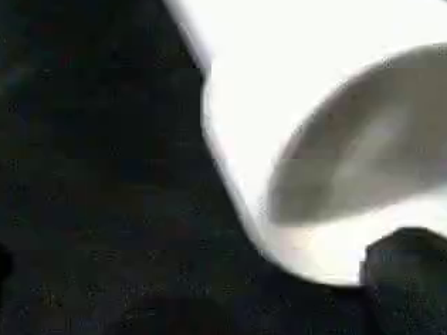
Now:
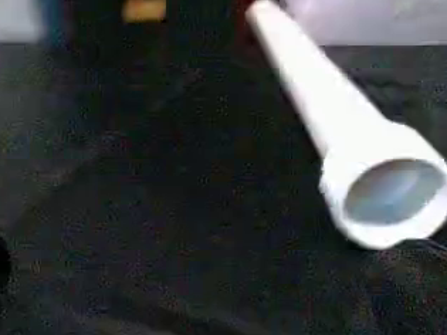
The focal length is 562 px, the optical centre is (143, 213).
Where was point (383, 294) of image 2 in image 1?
on the gripper
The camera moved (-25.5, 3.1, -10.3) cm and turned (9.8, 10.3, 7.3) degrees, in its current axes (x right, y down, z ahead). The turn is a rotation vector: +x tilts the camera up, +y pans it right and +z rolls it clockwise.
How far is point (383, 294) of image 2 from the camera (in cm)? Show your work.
In image 1: it moves with the camera, so can't triangulate
Estimated depth ≈ 9.1 cm
